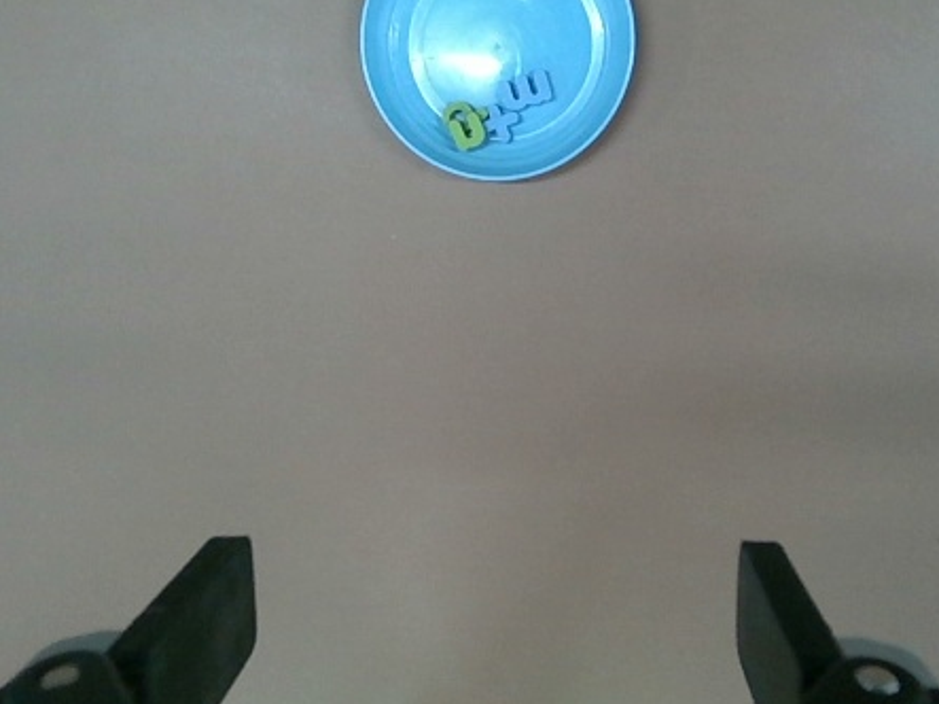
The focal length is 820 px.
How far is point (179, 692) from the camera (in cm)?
12.2
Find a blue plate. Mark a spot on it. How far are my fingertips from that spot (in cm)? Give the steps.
Where the fingertips would meet: pixel (495, 587), depth: about 16.4 cm
Blue plate: pixel (494, 18), depth: about 60.9 cm
Forward = object depth - fingertip depth = 60.9 - 16.4 = 44.5 cm
Right of the fingertips: about -2.8 cm
Down from the fingertips: about -25.4 cm
Straight-line distance = sqrt(forward^2 + right^2 + down^2) = sqrt(44.5^2 + (-2.8)^2 + (-25.4)^2) = 51.3 cm
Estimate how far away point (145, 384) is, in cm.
67.3
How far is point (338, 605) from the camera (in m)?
0.694
